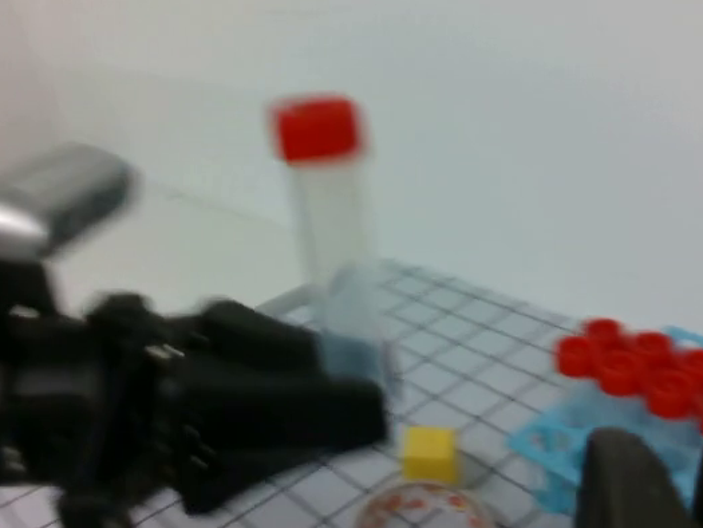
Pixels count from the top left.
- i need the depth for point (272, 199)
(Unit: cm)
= 109.2
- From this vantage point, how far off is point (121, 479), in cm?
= 27.9
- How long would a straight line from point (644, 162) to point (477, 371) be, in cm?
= 22.5
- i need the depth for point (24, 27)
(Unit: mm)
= 1338
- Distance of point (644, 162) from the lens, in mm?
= 665
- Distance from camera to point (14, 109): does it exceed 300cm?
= no
